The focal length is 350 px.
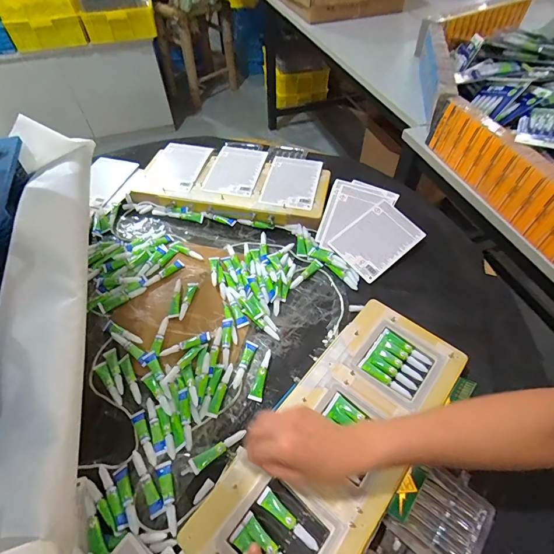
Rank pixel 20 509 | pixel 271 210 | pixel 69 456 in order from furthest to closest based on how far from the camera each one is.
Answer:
1. pixel 271 210
2. pixel 69 456
3. pixel 20 509

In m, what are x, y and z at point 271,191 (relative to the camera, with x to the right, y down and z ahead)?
(-0.012, -0.185, 0.759)

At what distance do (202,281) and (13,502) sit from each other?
39.9 centimetres

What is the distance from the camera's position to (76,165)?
60.9cm

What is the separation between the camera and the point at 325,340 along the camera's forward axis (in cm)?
56.1

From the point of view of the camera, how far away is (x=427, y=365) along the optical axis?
1.709 ft

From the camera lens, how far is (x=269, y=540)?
395 millimetres

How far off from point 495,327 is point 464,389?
0.156 m

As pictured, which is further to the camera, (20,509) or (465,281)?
(465,281)

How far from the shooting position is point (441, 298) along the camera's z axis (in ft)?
2.088

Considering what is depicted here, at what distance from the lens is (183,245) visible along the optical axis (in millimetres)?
707

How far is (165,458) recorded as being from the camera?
0.468 metres

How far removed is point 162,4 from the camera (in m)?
2.174

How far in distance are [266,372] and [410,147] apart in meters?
0.777

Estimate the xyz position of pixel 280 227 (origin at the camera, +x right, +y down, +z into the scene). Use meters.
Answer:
(0.008, -0.104, 0.743)

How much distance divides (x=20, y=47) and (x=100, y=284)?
203.6 cm

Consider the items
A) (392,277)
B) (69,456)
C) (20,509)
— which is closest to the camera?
(20,509)

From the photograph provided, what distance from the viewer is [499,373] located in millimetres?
541

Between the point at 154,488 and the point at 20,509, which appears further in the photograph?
the point at 154,488

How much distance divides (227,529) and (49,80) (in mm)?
2527

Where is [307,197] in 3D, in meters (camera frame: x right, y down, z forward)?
(0.064, -0.169, 0.745)

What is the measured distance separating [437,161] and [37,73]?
226.5 cm
